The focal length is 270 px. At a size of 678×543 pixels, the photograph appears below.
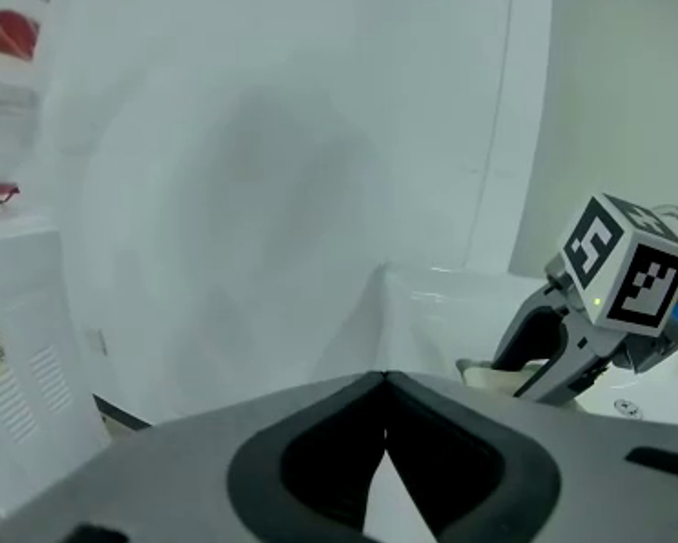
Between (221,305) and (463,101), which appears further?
(221,305)

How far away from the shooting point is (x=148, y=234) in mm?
604

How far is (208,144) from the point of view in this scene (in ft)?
1.706

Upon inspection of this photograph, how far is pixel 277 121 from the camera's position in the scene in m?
0.485

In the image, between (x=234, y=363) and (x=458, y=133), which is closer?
(x=458, y=133)

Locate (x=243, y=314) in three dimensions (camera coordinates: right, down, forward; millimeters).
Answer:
(-215, 97, 618)

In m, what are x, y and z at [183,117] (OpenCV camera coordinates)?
(-0.347, -0.320, 0.512)

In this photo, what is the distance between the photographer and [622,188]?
1.663ft

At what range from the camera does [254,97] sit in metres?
0.478

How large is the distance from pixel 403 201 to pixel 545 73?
0.399 metres

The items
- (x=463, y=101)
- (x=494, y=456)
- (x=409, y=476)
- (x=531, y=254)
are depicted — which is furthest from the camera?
(x=531, y=254)

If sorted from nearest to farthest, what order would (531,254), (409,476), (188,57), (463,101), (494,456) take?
(494,456)
(409,476)
(463,101)
(188,57)
(531,254)

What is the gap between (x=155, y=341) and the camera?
2.290ft

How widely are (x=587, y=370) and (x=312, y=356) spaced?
0.538m

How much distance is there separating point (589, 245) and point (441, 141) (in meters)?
0.374

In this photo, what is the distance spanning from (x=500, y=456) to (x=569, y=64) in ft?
2.898

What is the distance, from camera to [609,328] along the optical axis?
13.9 centimetres

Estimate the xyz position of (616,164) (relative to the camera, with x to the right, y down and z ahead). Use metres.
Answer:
(0.756, -0.278, 0.491)

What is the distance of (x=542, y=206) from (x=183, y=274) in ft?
2.905

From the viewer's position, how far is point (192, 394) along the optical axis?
2.412ft

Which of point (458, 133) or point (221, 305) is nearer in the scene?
point (458, 133)

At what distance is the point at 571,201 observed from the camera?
544 millimetres

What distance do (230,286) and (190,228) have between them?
15.5cm
